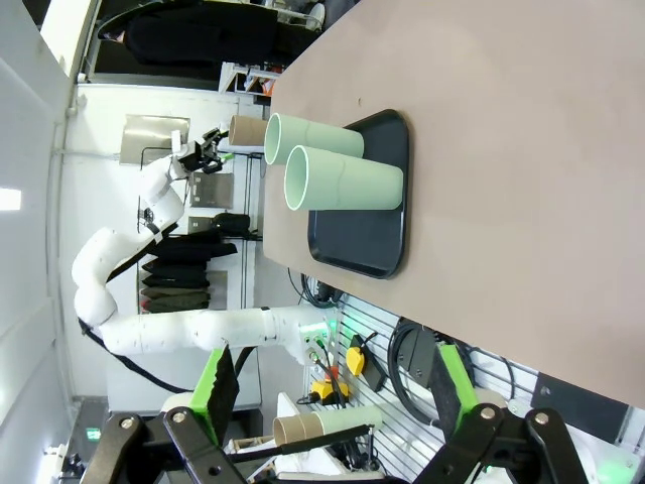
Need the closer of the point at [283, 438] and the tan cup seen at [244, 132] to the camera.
The point at [283, 438]
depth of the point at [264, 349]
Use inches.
~167.2 inches
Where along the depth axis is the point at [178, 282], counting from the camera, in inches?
~153.7 inches
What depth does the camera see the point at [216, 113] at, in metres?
~4.024 metres
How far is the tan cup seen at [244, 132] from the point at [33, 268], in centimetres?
~322.5 centimetres
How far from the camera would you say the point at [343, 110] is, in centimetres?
~69.7 centimetres
